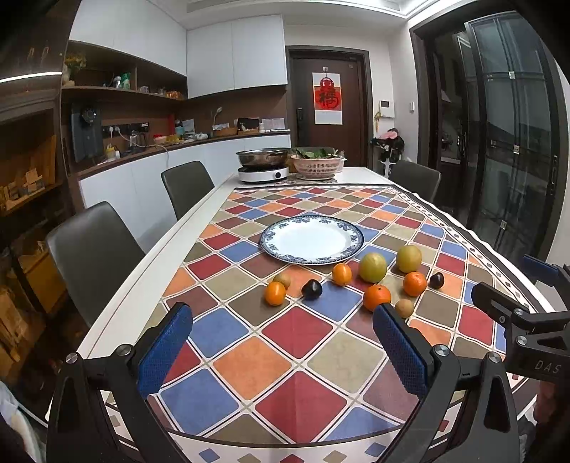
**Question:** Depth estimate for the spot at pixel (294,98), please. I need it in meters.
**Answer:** around 2.150 meters

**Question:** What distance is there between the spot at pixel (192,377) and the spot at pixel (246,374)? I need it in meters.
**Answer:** around 0.064 meters

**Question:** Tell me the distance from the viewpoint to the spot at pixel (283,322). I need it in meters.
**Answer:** around 0.277 meters

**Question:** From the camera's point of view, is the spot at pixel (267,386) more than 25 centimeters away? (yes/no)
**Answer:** no

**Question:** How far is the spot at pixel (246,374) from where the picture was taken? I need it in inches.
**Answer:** around 8.2 inches

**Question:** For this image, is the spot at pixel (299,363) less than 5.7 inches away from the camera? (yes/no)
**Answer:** no

